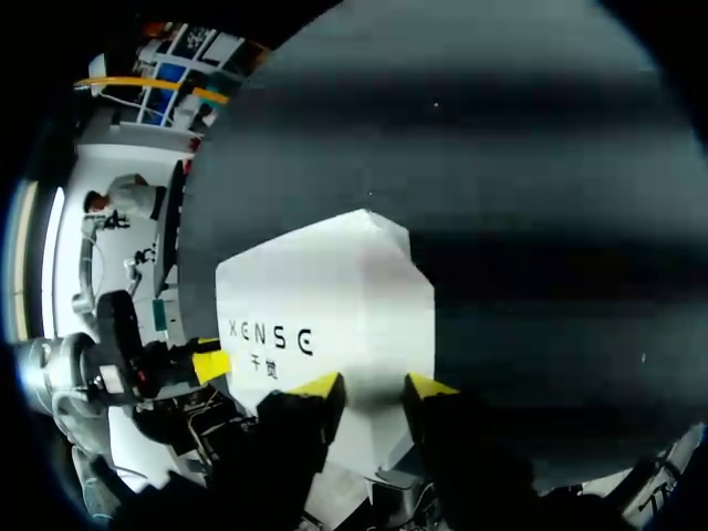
I need to know if the surface at 333,401 is closer than 5.7 centimetres to the camera. Answer: No
depth from camera for the surface at 249,385
I need it in cm. Answer: 17.0 centimetres
Give an estimate of the distance between the surface at 217,123 and the box at 321,294. I need it in cm. Answer: 64.2 centimetres
Compute the depth of the box at 321,294 in camera coordinates. I need it in cm. Answer: 11.2 centimetres
What depth would a depth sensor at the camera report for the surface at 399,226 (cm)? Answer: 13.1 centimetres
does the surface at 217,123 sit closer to the lens than the surface at 498,321 does Answer: No
How far would I have to move to get from the surface at 333,401 to the surface at 249,385 in a straight line (cm)? Answer: 12.5 centimetres
Camera distance of the surface at 457,368 (cm)? Answer: 12.2 centimetres
